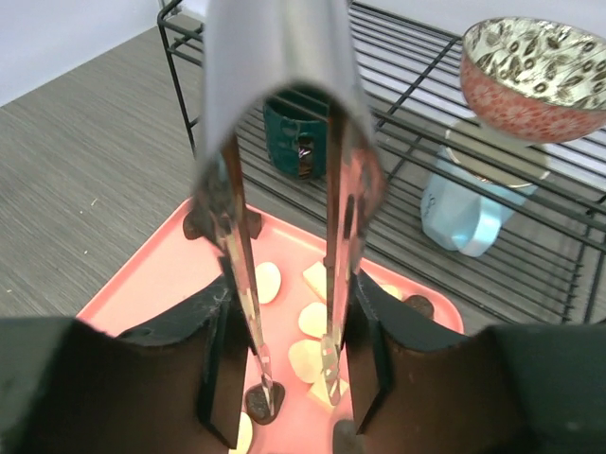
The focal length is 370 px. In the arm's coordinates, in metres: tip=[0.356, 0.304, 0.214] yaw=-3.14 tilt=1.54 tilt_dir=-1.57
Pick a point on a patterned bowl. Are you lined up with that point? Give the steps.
Patterned bowl: at (533, 73)
Spot straight below the gripper: (296, 394)
Error right in the image ≈ 0.184 m
Error up in the image ≈ 0.199 m
Image right, in the arm's axes = (cos(yaw), sin(yaw)) = (cos(-3.14), sin(-3.14)) = (-1.000, -0.002)
Image up, in the arm's axes = (-sin(yaw), cos(yaw)) = (0.002, -1.000)
Move = error right × image right + error up × image up = 0.184 × (-1.000, -0.002) + 0.199 × (0.002, -1.000) = (-0.184, -0.199) m
Target = tip + move = (0.356, 0.304) + (-0.184, -0.199) = (0.172, 0.105) m
Distance to move = √((-0.184)² + (-0.199)²) = 0.271 m
Lined up (within 0.02 m)? 0.271 ≥ 0.02, so no
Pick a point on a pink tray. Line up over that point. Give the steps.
Pink tray: at (165, 271)
Spot straight below the gripper: (296, 394)
Error right in the image ≈ -0.131 m
Error up in the image ≈ 0.110 m
Image right, in the arm's axes = (cos(yaw), sin(yaw)) = (cos(-3.14), sin(-3.14)) = (-1.000, -0.002)
Image up, in the arm's axes = (-sin(yaw), cos(yaw)) = (0.002, -1.000)
Move = error right × image right + error up × image up = -0.131 × (-1.000, -0.002) + 0.110 × (0.002, -1.000) = (0.131, -0.110) m
Target = tip + move = (0.356, 0.304) + (0.131, -0.110) = (0.487, 0.194) m
Distance to move = √(0.131² + (-0.110)²) = 0.171 m
Lined up to begin with (within 0.02 m)? 0.171 ≥ 0.02, so no
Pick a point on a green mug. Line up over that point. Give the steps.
Green mug: at (295, 134)
Spot straight below the gripper: (296, 394)
Error right in the image ≈ -0.005 m
Error up in the image ≈ 0.215 m
Image right, in the arm's axes = (cos(yaw), sin(yaw)) = (cos(-3.14), sin(-3.14)) = (-1.000, -0.002)
Image up, in the arm's axes = (-sin(yaw), cos(yaw)) = (0.002, -1.000)
Move = error right × image right + error up × image up = -0.005 × (-1.000, -0.002) + 0.215 × (0.002, -1.000) = (0.005, -0.215) m
Target = tip + move = (0.356, 0.304) + (0.005, -0.215) = (0.361, 0.089) m
Distance to move = √(0.005² + (-0.215)²) = 0.215 m
Lined up to begin with (within 0.02 m)? 0.215 ≥ 0.02, so no
